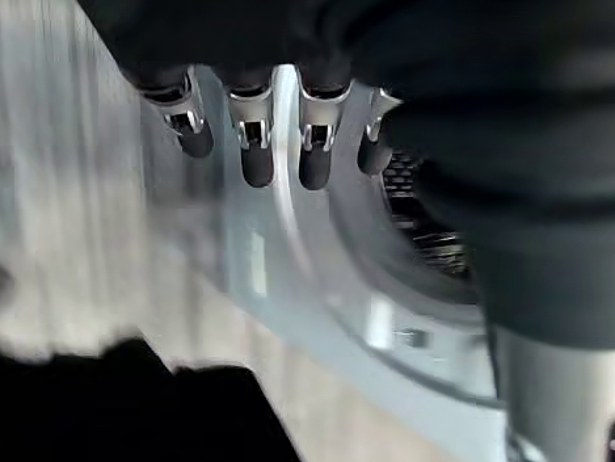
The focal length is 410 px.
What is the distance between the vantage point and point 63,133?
21.38 inches

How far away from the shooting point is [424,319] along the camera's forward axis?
407mm

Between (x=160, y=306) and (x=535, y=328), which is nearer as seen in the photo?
(x=535, y=328)

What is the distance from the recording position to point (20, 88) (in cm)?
50.6

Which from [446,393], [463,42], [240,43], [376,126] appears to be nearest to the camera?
[463,42]

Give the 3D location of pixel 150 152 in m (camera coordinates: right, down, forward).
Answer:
(-0.237, -0.118, 0.613)

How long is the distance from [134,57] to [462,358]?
1.218 ft

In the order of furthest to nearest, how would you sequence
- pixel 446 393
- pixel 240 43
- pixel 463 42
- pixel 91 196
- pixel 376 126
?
1. pixel 91 196
2. pixel 446 393
3. pixel 376 126
4. pixel 240 43
5. pixel 463 42

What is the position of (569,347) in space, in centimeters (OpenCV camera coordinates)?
(5.4, 2.4, 8.6)

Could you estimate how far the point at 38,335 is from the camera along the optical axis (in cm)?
57.4

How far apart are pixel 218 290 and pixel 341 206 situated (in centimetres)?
35.2

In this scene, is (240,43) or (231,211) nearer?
(240,43)

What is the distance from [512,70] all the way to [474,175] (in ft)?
0.057

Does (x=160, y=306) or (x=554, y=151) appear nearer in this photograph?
(x=554, y=151)

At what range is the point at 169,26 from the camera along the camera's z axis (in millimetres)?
85

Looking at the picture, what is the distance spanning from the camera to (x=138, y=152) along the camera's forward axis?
0.604 meters

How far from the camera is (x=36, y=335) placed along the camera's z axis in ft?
1.880

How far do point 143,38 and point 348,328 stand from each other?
40.8 centimetres

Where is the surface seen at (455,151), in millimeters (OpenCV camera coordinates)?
(24, -13, 66)

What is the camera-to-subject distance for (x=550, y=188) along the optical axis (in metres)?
0.062

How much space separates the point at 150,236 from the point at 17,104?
24.3 centimetres

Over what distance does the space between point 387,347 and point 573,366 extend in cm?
35.9

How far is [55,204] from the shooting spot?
55.5 centimetres
